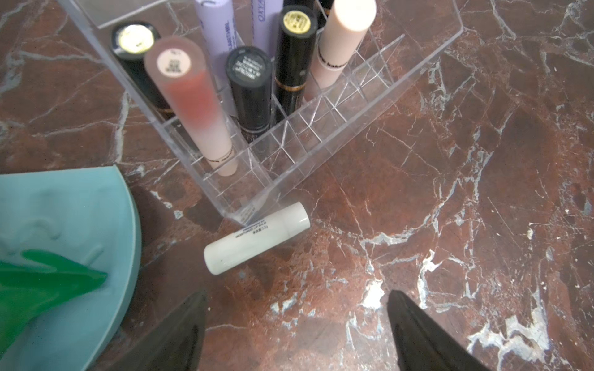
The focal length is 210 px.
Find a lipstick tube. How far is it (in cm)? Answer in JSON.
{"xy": [351, 18], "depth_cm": 8.6}
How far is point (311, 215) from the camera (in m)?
0.158
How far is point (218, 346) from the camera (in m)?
0.130
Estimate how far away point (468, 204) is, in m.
0.181
